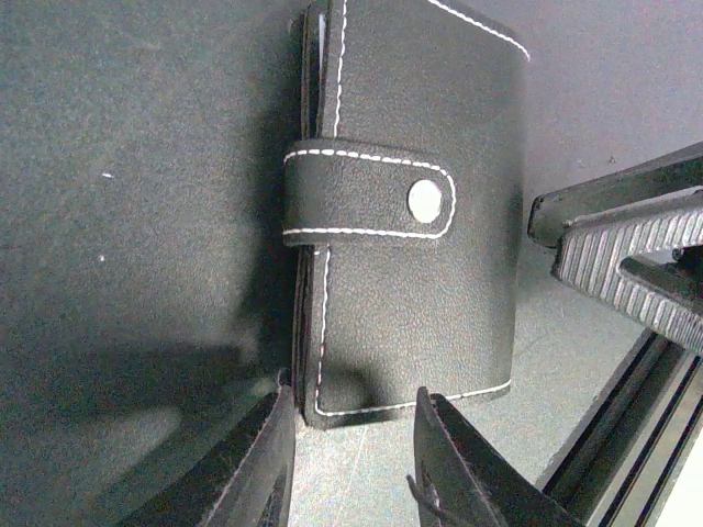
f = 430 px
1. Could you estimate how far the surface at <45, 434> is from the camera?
About 8.0 cm
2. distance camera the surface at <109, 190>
About 8.5 cm
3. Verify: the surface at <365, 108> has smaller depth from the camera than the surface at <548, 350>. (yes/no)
Yes
